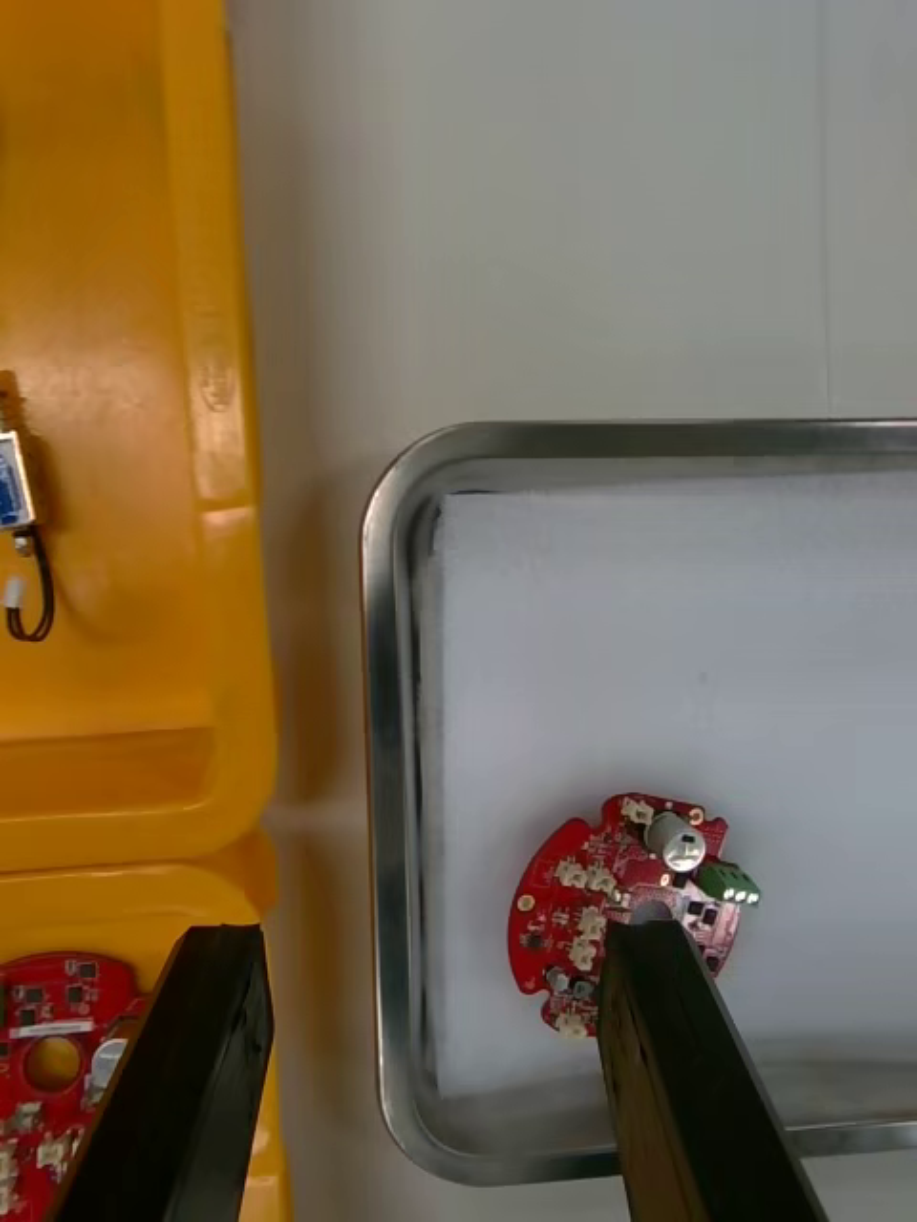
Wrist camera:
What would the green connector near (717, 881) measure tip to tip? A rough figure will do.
about 2 cm
